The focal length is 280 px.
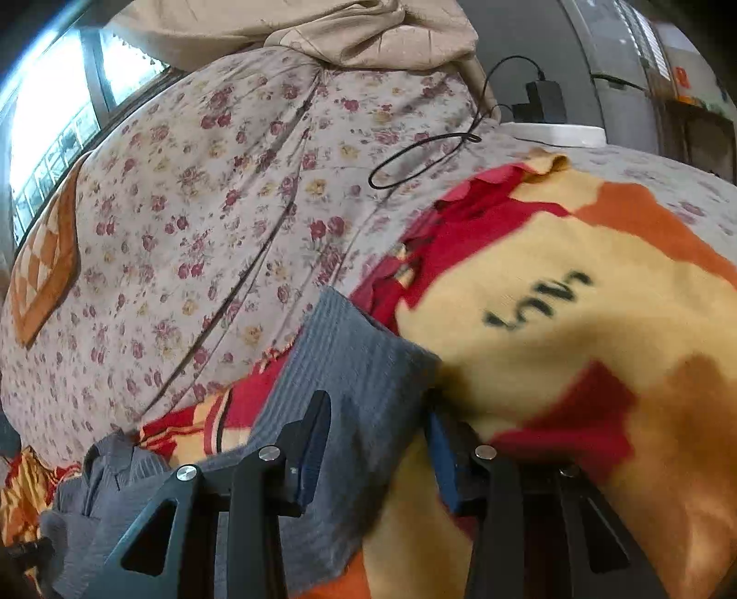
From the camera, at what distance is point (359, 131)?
324mm

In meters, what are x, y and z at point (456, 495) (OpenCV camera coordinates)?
(0.022, 0.043, 0.062)

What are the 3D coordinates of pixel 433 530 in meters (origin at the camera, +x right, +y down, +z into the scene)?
(0.024, 0.080, 0.089)

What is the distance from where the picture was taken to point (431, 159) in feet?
1.125

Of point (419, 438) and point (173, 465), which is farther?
point (173, 465)

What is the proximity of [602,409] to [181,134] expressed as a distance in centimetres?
52.9

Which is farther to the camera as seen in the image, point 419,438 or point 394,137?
point 394,137

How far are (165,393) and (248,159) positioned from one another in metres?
0.355

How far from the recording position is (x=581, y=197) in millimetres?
124

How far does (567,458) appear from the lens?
0.064m

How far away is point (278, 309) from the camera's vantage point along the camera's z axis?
0.325 m

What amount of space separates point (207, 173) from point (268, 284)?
210 millimetres

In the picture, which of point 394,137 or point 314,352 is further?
point 394,137

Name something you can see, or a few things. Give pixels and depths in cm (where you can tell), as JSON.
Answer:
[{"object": "charger", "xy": [539, 101]}, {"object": "orange checked cushion", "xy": [41, 272]}, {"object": "sleeve", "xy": [354, 368], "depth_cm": 13.0}, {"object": "beige cloth", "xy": [322, 32]}]

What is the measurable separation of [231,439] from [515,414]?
24.1 cm

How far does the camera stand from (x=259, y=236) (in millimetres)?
320

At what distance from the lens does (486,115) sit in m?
0.372

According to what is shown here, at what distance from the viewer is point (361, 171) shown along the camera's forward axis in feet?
1.074
